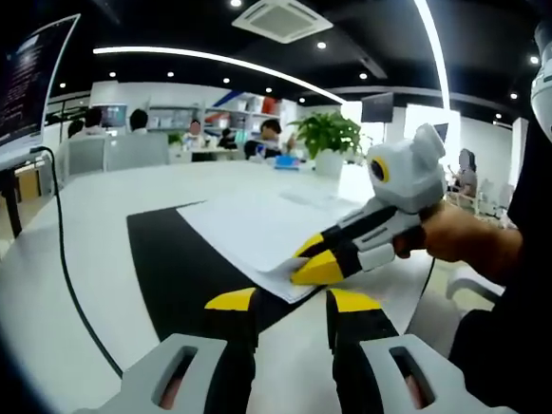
Operator: How much greater is the camera distance to the surface at 436,109 than to the surface at 305,229? In centimetres, please. Number only.
Robot: 326
Operator: How far from the camera would you say the surface at 134,125 is? In centimetres, please. Number only.
Robot: 160
Operator: Depth of the surface at 315,272 from the viewer? In centimetres, please. Number only.
Robot: 18
